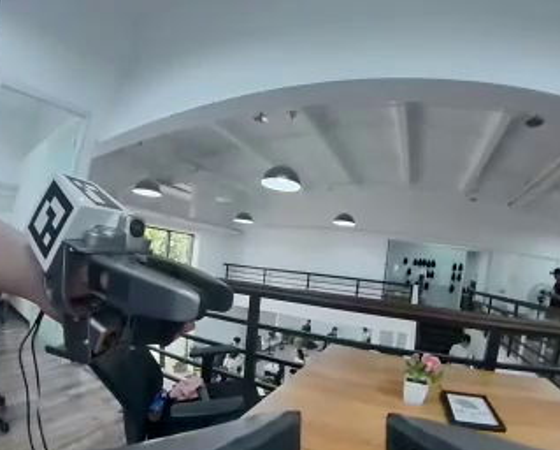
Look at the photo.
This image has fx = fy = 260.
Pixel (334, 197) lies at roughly 6.67 meters from the camera.
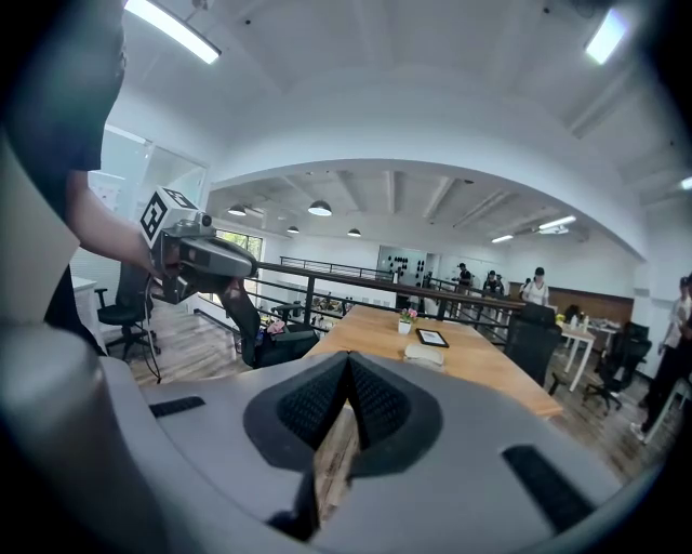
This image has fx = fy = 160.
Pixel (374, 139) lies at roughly 1.32 meters from the camera.
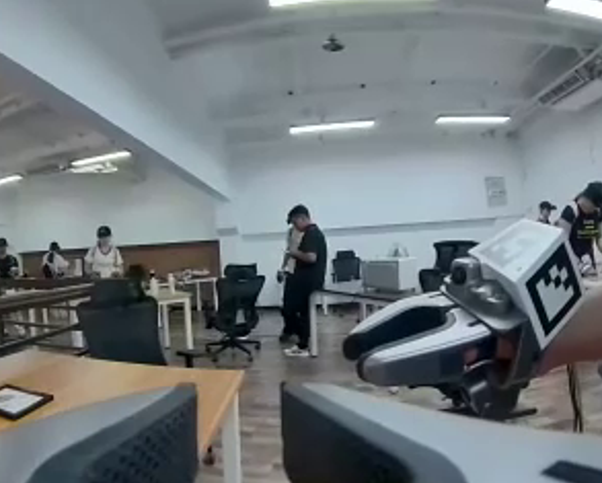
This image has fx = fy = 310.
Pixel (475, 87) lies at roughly 4.37 meters from the camera.
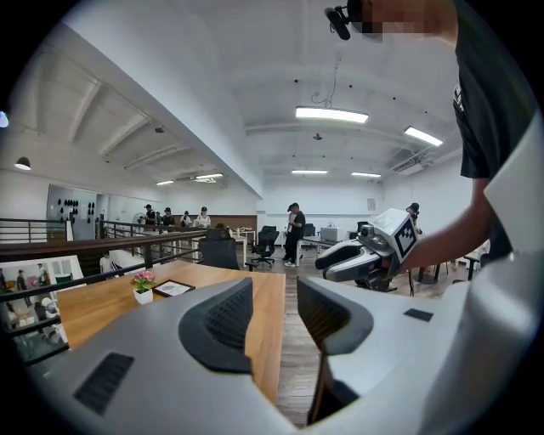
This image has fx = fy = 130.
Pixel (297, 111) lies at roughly 1.57 meters from the camera.
